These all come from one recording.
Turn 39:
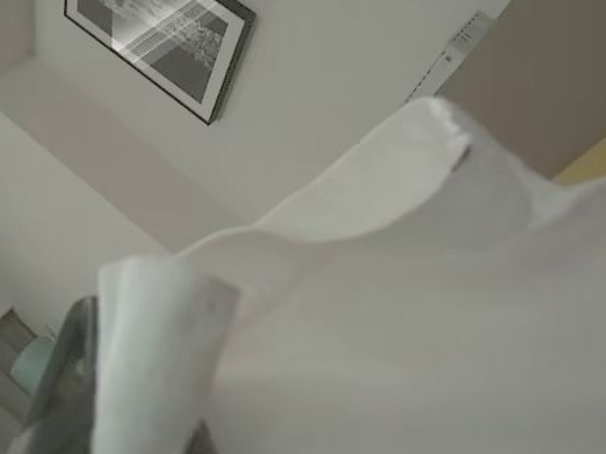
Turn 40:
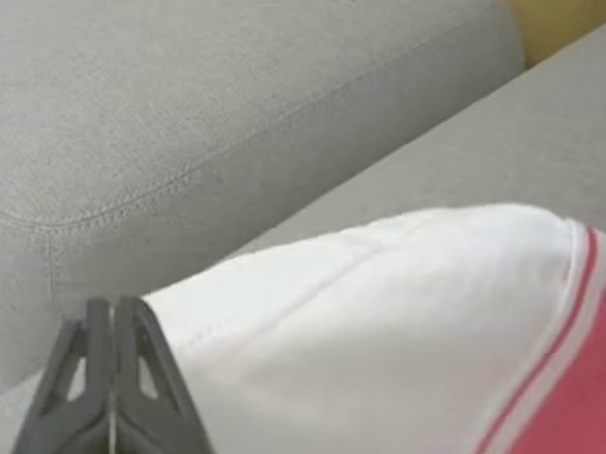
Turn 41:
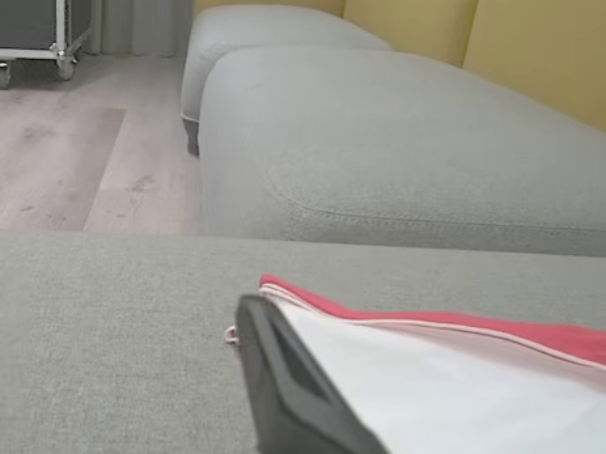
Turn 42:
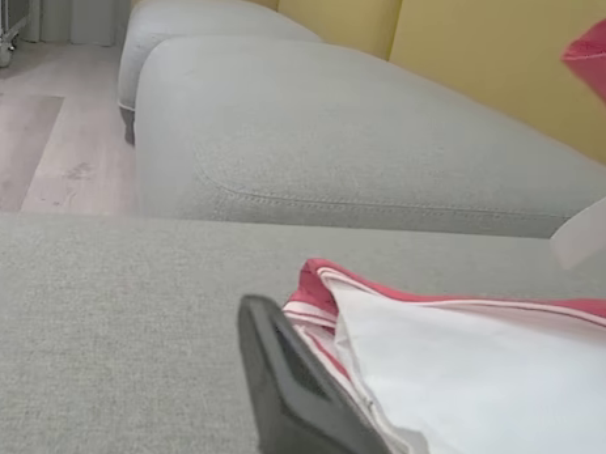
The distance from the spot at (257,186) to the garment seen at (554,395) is 0.43 m.
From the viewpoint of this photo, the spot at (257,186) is 0.67 m away.
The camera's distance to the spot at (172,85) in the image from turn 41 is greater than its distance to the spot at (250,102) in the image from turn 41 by 1.70 m.
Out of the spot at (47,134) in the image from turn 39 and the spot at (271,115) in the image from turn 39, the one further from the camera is the spot at (47,134) in the image from turn 39.
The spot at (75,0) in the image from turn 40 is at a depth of 0.62 m.
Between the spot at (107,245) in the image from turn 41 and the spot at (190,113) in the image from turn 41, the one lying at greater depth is the spot at (190,113) in the image from turn 41.
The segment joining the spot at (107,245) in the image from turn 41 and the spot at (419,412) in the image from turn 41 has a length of 0.25 m.
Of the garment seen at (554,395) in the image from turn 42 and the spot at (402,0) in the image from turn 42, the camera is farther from the spot at (402,0) in the image from turn 42.
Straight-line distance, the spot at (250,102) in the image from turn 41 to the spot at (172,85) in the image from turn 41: 1.81 m.
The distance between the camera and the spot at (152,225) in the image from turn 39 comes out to 2.03 m.
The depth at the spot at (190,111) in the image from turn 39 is 1.92 m.
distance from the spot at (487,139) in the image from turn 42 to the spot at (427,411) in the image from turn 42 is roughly 0.67 m
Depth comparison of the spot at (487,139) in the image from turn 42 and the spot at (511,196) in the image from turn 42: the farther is the spot at (487,139) in the image from turn 42.
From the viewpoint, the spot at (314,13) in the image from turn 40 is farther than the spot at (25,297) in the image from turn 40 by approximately 0.17 m.
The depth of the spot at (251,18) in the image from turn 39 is 1.61 m.
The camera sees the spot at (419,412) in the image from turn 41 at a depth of 0.27 m.
